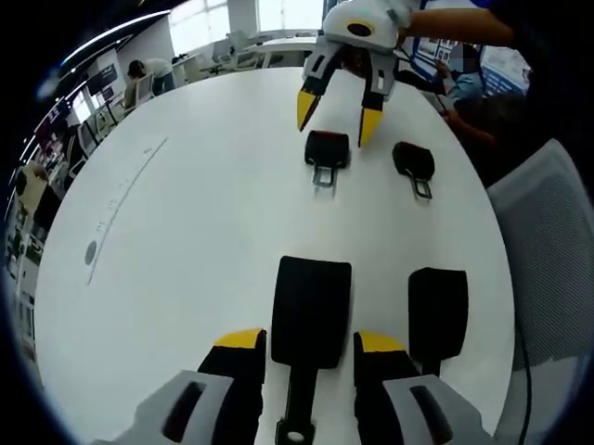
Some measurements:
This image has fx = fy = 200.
Need to know the nearer one: the spot at <239, 176> or the spot at <420, 224>. Format: JSON

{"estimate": "spot at <420, 224>"}

Estimate depth: the spot at <263, 157>. Report lengths in cm. Format: JSON

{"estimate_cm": 22.8}

Pick the farther one: the spot at <150, 138> or the spot at <408, 197>. Format: JSON

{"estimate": "spot at <150, 138>"}

Distance from camera: which is greater, the spot at <354, 236> or the spot at <277, 285>? Format: JSON

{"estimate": "spot at <354, 236>"}

Tell me the distance between the spot at <239, 176> and the spot at <408, 197>. Report lengths in cm. Format: JSON

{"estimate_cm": 19.8}

what is distance between the spot at <354, 236> and the spot at <263, 157>
Report lengths in cm. Format: JSON

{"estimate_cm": 14.9}

The spot at <420, 224> is how far from the spot at <277, 285> in cm? Format: JSON

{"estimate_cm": 15.9}

